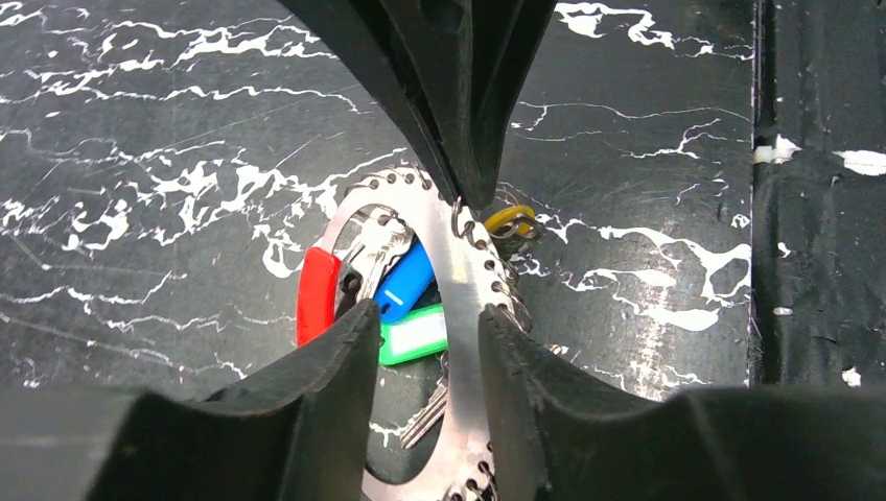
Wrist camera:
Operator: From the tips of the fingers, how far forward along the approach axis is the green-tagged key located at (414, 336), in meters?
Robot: 0.01 m
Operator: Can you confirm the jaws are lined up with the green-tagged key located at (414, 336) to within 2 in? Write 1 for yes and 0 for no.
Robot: 1
